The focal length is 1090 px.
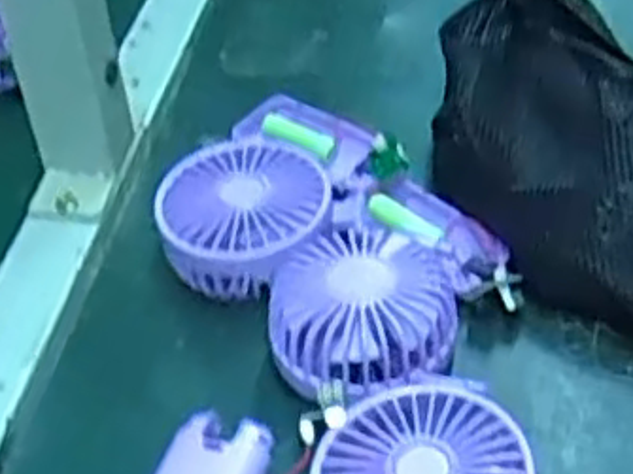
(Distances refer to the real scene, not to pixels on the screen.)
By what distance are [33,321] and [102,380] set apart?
4.8 centimetres

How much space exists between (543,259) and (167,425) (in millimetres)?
197

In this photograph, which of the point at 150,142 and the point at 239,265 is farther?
the point at 150,142

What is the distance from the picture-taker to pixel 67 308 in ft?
1.893

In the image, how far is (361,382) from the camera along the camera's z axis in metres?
0.495

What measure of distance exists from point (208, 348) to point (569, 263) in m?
0.186

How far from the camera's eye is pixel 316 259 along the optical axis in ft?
1.716

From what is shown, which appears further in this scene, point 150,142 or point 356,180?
point 150,142

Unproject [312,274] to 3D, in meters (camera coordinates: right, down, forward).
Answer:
(-0.001, 0.017, 0.516)

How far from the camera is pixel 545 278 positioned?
539 mm

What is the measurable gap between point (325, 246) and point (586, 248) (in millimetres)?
126

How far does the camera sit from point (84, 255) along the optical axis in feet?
1.969

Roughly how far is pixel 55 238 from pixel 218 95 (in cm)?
16.8

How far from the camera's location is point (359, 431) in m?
0.453

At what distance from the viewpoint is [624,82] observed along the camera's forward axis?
0.566 meters

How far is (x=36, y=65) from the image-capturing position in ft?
1.957

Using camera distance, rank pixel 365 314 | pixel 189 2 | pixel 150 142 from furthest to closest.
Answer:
pixel 189 2, pixel 150 142, pixel 365 314

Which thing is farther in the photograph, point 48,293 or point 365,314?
point 48,293

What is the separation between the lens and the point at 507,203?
0.551 metres

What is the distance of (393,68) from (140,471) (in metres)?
0.322

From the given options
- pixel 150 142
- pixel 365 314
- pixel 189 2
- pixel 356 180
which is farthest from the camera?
pixel 189 2

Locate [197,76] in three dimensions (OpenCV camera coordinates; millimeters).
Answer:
(-77, -106, 730)

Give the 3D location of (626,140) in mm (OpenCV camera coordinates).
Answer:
(154, -48, 526)
